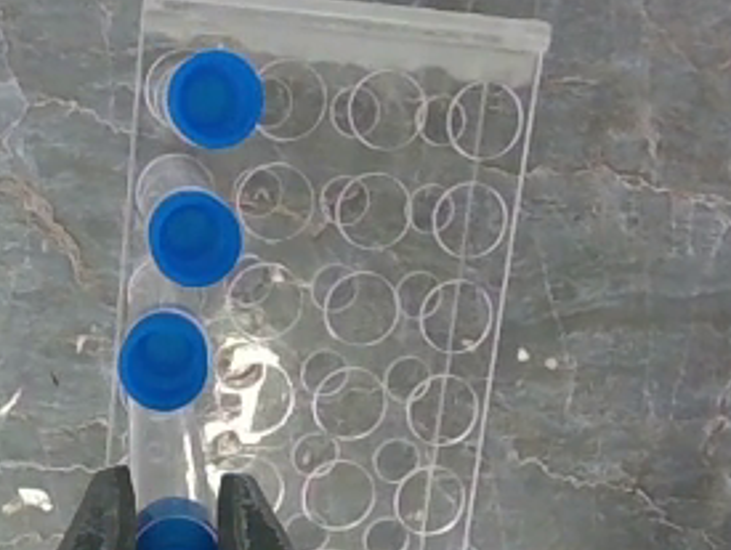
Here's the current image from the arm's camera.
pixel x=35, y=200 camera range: 21.7 cm.
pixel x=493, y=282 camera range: 24.4 cm.
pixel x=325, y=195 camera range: 23.2 cm.
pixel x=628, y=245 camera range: 25.1 cm.
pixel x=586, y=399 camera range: 25.4 cm.
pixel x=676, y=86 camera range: 24.8 cm.
